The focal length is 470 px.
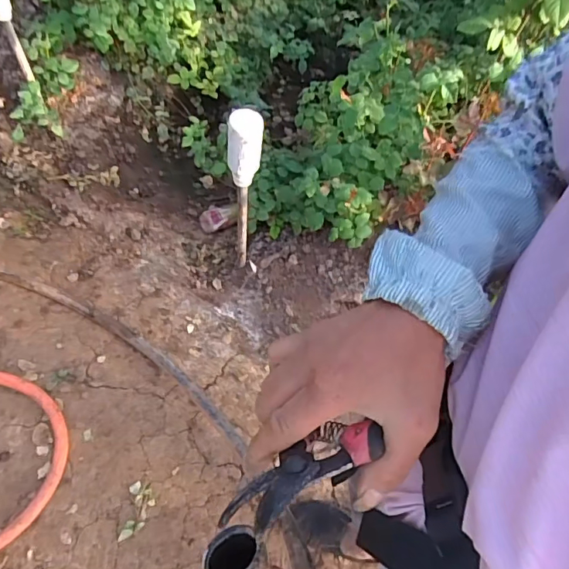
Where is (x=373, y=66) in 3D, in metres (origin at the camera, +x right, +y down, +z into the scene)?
(0.234, -0.578, 1.252)

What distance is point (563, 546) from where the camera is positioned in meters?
0.225

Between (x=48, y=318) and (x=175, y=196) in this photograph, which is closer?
(x=48, y=318)

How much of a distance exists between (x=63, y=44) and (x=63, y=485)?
58.44 inches

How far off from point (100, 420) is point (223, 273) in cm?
54.3

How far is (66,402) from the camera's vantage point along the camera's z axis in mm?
1214

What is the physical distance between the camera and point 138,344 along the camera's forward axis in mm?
1277

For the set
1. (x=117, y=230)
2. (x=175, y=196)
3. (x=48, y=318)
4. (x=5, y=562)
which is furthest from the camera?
(x=175, y=196)

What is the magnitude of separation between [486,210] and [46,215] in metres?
1.539

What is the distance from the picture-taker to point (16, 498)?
108.1 centimetres

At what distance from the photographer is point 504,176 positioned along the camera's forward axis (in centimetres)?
32.9

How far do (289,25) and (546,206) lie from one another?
180.2cm

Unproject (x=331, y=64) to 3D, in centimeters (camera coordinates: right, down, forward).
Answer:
(22.4, -105.3, 226.5)

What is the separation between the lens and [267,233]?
60.17 inches

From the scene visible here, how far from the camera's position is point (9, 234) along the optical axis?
4.945 feet

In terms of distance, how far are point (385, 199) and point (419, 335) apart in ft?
2.923

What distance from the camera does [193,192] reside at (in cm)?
178.8

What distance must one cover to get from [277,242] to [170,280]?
0.350m

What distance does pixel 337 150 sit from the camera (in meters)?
1.260

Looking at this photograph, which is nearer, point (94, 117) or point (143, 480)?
point (143, 480)

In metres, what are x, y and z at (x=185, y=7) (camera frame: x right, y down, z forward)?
(-0.363, -1.021, 1.743)

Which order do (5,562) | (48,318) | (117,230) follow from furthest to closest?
(117,230) → (48,318) → (5,562)

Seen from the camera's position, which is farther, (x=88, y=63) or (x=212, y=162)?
(x=88, y=63)
